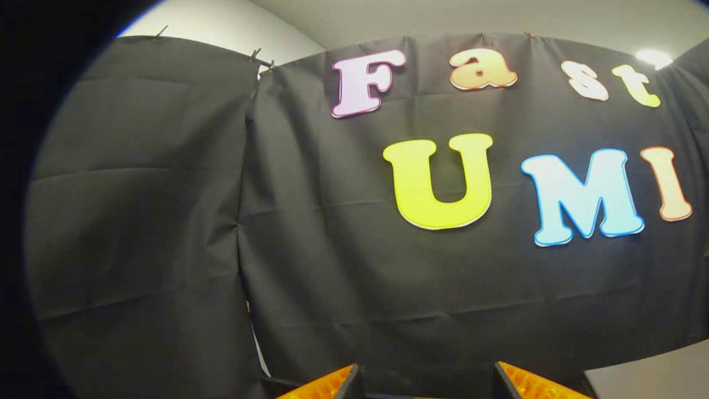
depth from camera for the black cloth wall @ [357, 276]
A) 6866 millimeters
B) 756 millimeters
C) 1578 millimeters
D) 3291 millimeters
-> B
What's the range from the camera to pixel [395, 220]?
A) 1577 millimeters
B) 791 millimeters
-> B
From the camera, how far is pixel [446, 263]?
A) 1978 millimeters
B) 1003 millimeters
C) 714 millimeters
D) 1408 millimeters
-> C
what is distance of pixel [665, 179] to the camera
A) 923 millimeters
B) 473 millimeters
C) 124 millimeters
D) 242 millimeters
-> B
Distance of pixel [289, 246] from the lens?
A) 397 millimeters
B) 787 millimeters
-> B
How far from the camera would you say pixel [319, 347] is?
A) 702 millimeters
B) 1319 millimeters
C) 2477 millimeters
-> A
How far away from the viewer does pixel [658, 276] sit?
A) 779 millimeters
B) 424 millimeters
C) 125 millimeters
D) 231 millimeters
-> B
Give me the depth of pixel [658, 333].
A) 247 millimeters
B) 363 millimeters
-> B
